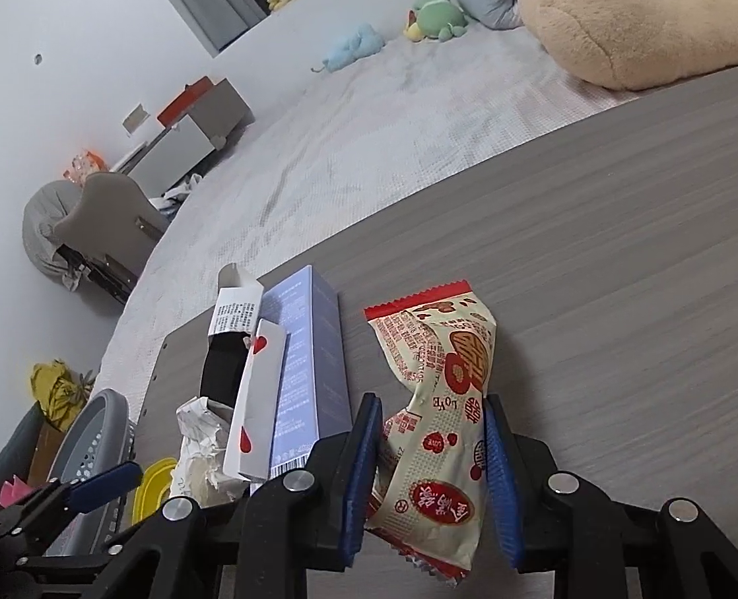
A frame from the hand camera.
Operator: What's the depth to pixel (195, 331) in mm?
Robot: 385 mm.
Operator: Pixel (374, 597) — depth in mm?
Robot: 135 mm.
Operator: Is it the case that pixel (303, 542) is closer to the camera than pixel (715, 64)? (yes/no)
Robot: Yes.
